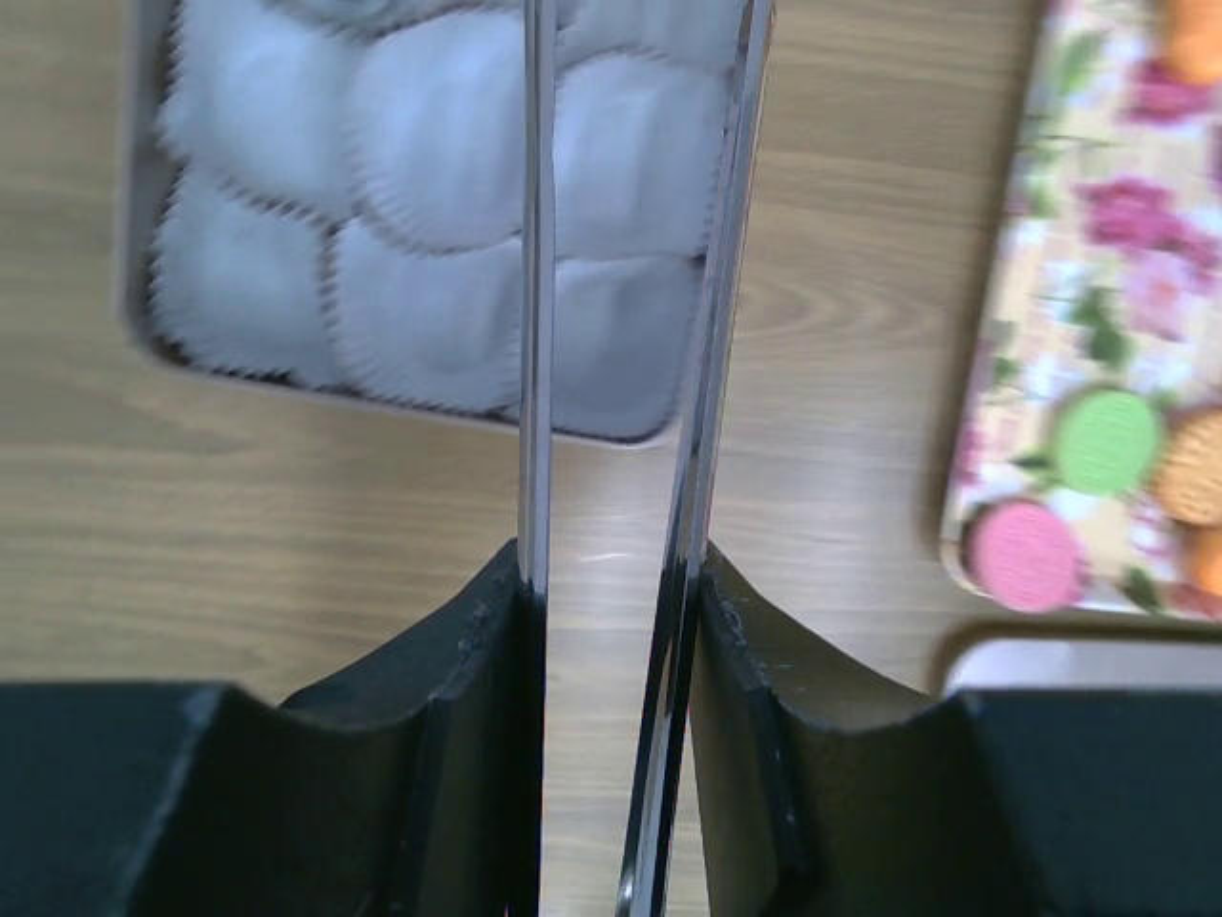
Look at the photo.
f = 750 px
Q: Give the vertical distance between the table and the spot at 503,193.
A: Around 2.6 centimeters.
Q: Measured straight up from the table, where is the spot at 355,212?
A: Around 2.6 centimeters.
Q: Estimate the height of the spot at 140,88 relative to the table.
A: Around 4.4 centimeters.
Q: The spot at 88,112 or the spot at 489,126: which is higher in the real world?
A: The spot at 489,126.
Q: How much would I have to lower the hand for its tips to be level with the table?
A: Around 15.6 centimeters.
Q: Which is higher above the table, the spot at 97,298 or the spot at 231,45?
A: The spot at 231,45.
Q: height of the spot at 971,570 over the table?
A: Around 1.5 centimeters.
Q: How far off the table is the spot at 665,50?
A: Around 2.2 centimeters.
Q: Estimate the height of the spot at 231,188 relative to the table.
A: Around 2.9 centimeters.
